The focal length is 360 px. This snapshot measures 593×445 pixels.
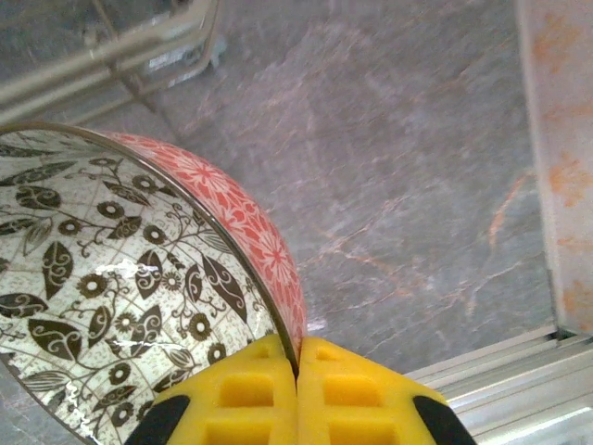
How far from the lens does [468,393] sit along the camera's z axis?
351 millimetres

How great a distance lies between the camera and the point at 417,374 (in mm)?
337

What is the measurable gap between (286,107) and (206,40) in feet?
0.255

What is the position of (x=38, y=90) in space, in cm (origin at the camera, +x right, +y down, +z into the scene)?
(-18.5, -9.1, 25.4)

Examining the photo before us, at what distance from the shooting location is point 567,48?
1.158 feet

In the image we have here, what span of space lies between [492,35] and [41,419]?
0.489 m

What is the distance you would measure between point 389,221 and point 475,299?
119mm

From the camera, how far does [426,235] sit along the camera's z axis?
326 mm

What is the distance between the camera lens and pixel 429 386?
1.119ft

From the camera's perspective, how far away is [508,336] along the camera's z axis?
1.164 ft

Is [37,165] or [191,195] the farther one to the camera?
[37,165]

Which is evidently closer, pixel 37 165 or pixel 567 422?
pixel 37 165

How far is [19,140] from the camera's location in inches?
3.44

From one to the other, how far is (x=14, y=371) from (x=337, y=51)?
0.937ft

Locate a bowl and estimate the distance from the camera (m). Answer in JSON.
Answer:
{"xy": [119, 278], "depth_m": 0.139}

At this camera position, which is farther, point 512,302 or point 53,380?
point 512,302

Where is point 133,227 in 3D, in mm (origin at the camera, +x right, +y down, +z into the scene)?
(-61, 3, 132)

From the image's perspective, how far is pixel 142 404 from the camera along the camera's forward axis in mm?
136
